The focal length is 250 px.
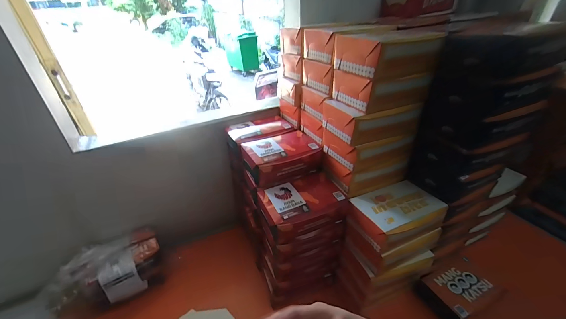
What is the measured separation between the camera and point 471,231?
0.691m

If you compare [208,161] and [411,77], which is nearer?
[411,77]

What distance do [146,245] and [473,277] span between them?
87.7cm

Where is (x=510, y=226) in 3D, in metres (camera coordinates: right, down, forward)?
(0.940, 0.277, 1.037)

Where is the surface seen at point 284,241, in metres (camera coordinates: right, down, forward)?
(0.003, 0.168, 0.514)

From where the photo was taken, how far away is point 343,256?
62.3 centimetres

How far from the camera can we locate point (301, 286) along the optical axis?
27.16 inches

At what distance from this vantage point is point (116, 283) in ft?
2.092

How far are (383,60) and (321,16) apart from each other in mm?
627

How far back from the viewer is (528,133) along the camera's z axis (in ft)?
2.576

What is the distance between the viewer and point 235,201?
792 millimetres

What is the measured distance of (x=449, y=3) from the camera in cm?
76.6

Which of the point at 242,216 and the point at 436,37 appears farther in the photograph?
the point at 242,216

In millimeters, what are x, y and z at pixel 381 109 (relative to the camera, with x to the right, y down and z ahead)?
(193, -98, 492)

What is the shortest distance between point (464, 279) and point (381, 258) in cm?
33.6

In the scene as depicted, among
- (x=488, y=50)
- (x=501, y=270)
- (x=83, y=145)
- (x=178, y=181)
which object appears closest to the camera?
(x=488, y=50)

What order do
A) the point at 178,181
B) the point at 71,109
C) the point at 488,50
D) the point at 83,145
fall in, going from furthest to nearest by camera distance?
the point at 71,109
the point at 178,181
the point at 83,145
the point at 488,50

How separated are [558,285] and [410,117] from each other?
1.184m

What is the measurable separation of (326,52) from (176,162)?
520 millimetres

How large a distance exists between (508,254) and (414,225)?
3.483ft

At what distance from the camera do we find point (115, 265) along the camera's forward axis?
63.6 centimetres

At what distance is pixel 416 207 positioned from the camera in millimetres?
515

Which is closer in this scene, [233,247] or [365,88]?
[365,88]
